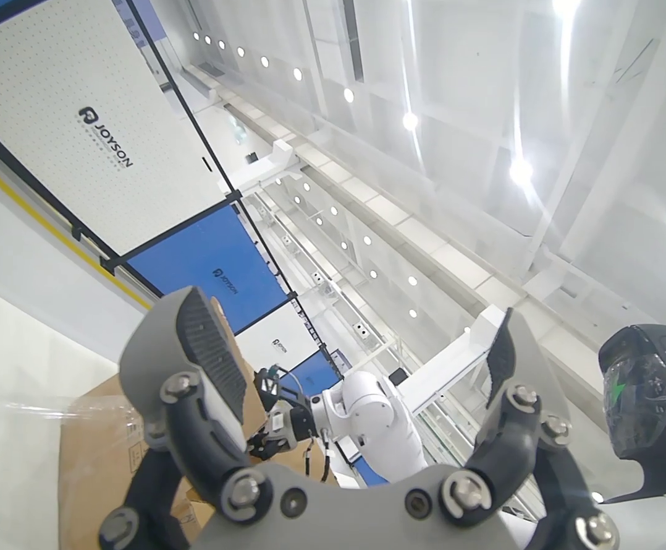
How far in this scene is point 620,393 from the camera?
1.347 ft

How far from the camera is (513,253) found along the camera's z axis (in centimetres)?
551.9

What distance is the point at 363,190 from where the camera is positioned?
7.715 metres

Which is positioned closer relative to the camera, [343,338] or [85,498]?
[85,498]

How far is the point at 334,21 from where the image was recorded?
5.656m

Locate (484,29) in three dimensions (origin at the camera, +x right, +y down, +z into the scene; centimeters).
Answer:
(210.5, -346.5, 399.4)

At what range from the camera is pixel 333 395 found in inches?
20.21

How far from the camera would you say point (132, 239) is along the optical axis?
2.359 meters

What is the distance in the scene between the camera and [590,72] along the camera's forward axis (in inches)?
131.97

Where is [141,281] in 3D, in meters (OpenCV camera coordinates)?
(-1.614, 0.058, 2.565)

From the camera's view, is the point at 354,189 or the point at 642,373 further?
the point at 354,189

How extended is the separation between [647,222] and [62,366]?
5.688 meters

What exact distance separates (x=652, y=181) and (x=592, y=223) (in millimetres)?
952

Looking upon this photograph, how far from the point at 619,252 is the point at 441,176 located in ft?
11.109

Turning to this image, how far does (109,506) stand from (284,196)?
9.726 m

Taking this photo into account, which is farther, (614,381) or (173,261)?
(173,261)

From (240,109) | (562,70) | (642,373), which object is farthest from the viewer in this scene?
(240,109)

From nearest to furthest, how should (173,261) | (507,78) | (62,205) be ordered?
(62,205) → (173,261) → (507,78)

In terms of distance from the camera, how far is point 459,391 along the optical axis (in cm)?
693.1

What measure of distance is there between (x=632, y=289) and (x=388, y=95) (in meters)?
5.521

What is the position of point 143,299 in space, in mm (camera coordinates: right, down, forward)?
(-1599, 208, 2547)

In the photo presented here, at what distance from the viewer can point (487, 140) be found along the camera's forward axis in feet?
16.072

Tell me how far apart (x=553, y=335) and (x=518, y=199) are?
2684 mm
